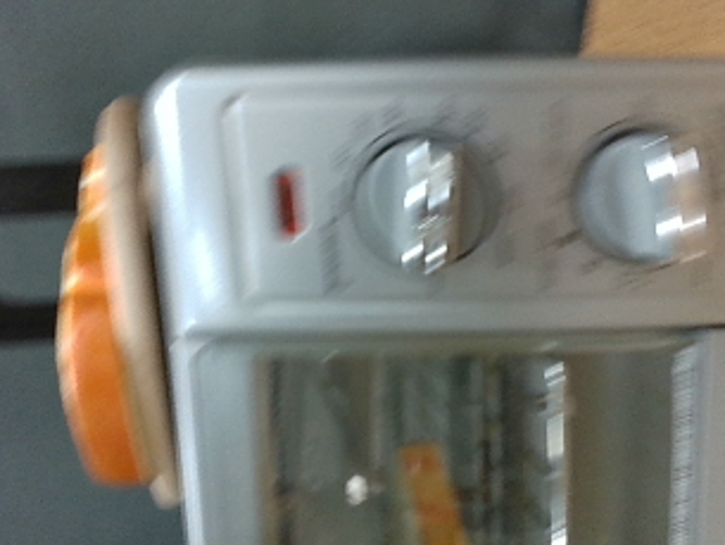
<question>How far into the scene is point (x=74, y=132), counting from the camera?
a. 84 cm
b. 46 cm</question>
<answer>b</answer>
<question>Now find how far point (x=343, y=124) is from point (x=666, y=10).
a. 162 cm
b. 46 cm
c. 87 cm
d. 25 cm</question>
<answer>d</answer>
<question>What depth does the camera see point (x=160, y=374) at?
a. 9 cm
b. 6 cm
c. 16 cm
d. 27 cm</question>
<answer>d</answer>
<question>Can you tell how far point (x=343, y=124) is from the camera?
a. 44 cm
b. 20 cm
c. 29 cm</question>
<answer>b</answer>
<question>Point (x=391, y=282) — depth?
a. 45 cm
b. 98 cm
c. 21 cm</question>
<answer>c</answer>
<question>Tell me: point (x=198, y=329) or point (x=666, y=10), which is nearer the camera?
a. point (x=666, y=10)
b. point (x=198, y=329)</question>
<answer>b</answer>
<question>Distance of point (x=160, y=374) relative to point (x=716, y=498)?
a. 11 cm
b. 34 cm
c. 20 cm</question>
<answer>c</answer>
